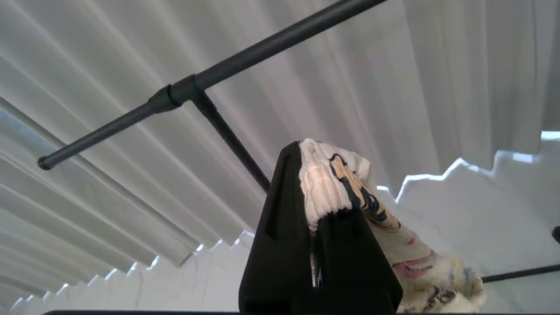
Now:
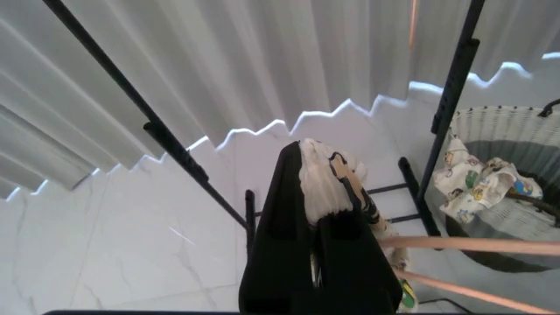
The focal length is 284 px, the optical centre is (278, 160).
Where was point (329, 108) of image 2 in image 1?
[439, 169]
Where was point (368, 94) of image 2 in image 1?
[489, 150]
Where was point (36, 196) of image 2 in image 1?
[150, 271]
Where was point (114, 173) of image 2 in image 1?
[216, 249]
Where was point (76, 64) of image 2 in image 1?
[193, 154]
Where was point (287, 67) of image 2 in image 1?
[389, 134]
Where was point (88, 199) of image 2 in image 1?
[195, 275]
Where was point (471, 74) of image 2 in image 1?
out of view
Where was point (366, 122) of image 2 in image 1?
[488, 183]
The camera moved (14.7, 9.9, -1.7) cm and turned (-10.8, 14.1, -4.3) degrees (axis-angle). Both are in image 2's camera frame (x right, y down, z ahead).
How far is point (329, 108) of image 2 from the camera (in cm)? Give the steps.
Match in image 1: (439, 169)
Lens distortion: small
Without the rotation = (439, 169) rotated by (10.8, -14.1, 4.3) degrees = (358, 125)
Parallax in x = 358 - 329 = 29 px
Pixels from centre = 358 - 278 = 80 px
Depth = (focal length * move right - pixels from centre * move ahead) / parallax = (284 * 14.7 - 80 * (-1.7)) / 29 = (4174.8 - (-136)) / 29 = 4310.8 / 29 = 148.6 cm
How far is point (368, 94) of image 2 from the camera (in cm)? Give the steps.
Match in image 1: (489, 150)
Lens distortion: small
Without the rotation = (489, 150) rotated by (10.8, -14.1, 4.3) degrees = (400, 112)
Parallax in x = 400 - 368 = 32 px
Pixels from centre = 400 - 278 = 122 px
Depth = (focal length * move right - pixels from centre * move ahead) / parallax = (284 * 14.7 - 122 * (-1.7)) / 32 = (4174.8 - (-207.4)) / 32 = 4382.2 / 32 = 136.9 cm
